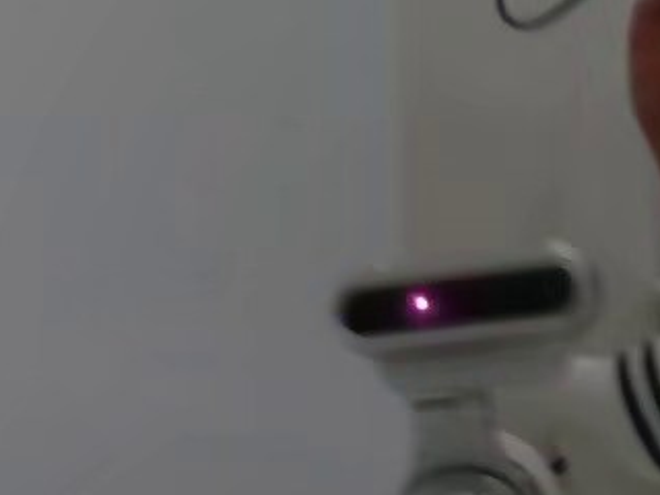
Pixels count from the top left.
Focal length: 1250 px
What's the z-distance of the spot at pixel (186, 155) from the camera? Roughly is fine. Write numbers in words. eighty-two centimetres
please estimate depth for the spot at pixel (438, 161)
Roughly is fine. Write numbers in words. one hundred fifty-seven centimetres
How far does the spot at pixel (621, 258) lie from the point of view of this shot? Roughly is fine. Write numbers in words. one hundred sixty-two centimetres
